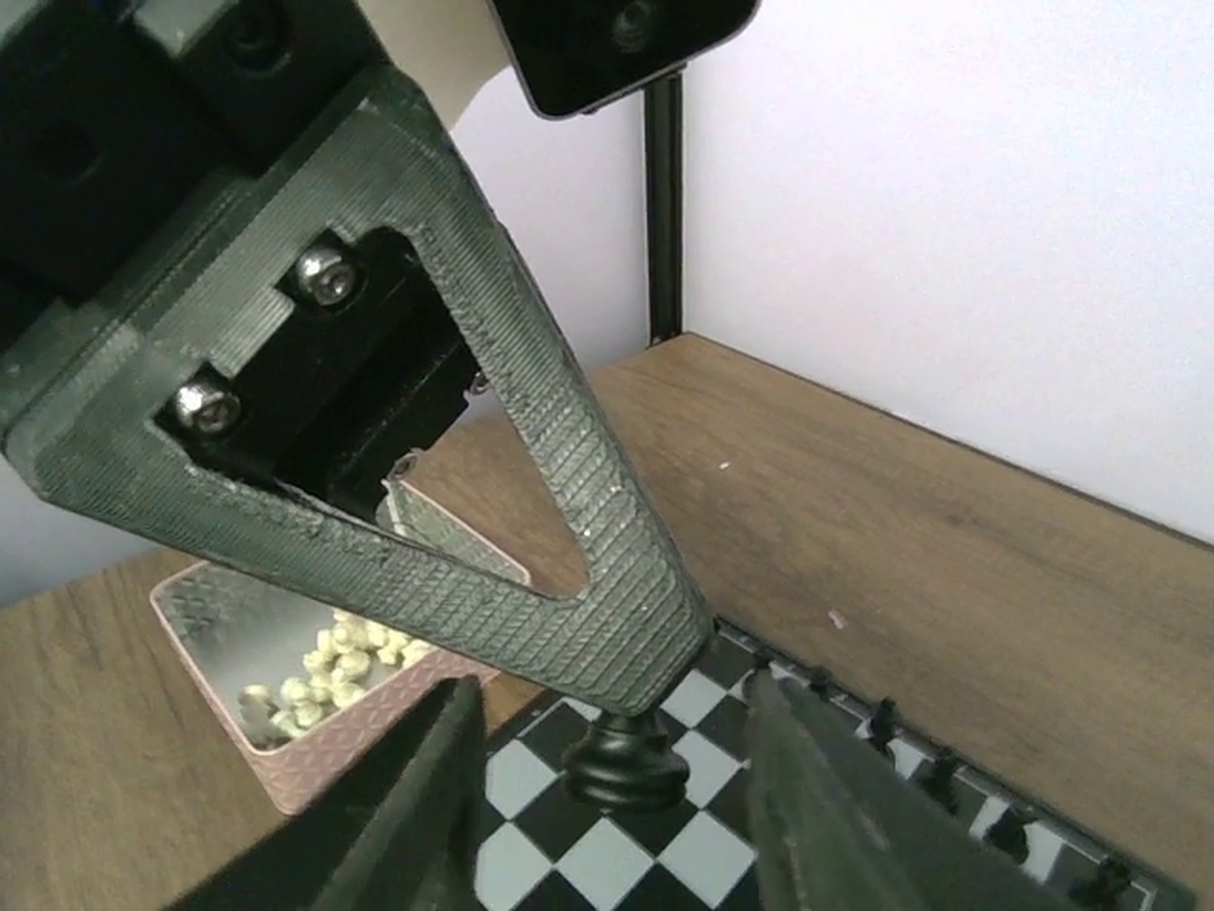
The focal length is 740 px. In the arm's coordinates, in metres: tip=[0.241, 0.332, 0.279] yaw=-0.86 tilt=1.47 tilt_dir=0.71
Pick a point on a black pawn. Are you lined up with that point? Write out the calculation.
Black pawn: pixel (1006, 836)
Where the gripper would land if it went straight down: (615, 722)
Offset right in the picture ≈ 0.156 m
Offset up in the picture ≈ 0.126 m (as if seen from straight overhead; perspective puts the point's pixel below the landing spot)
Picture right, in the arm's axes = (cos(yaw), sin(yaw)) = (cos(-0.86), sin(-0.86)) = (0.652, -0.758)
Picture up, in the arm's axes = (-sin(yaw), cos(yaw)) = (0.758, 0.652)
Move = offset right * picture right + offset up * picture up = 0.156 * (0.652, -0.758) + 0.126 * (0.758, 0.652) = (0.197, -0.036) m
Target = tip + move = (0.241, 0.332) + (0.197, -0.036) = (0.438, 0.296) m
Length of the move = sqrt(0.197^2 + (-0.036)^2) = 0.200 m
Lined up (within 0.02 m)? 0.200 >= 0.02, so no
